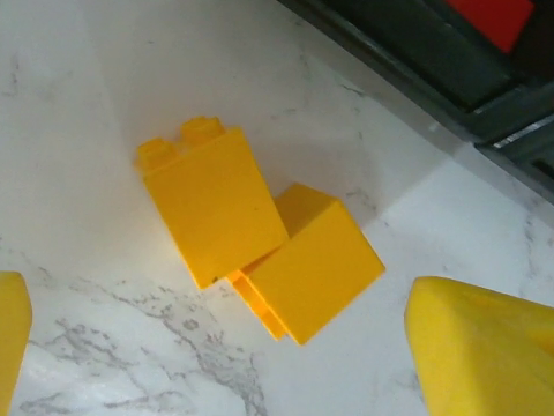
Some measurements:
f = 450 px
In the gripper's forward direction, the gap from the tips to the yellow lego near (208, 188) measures 4 centimeters.
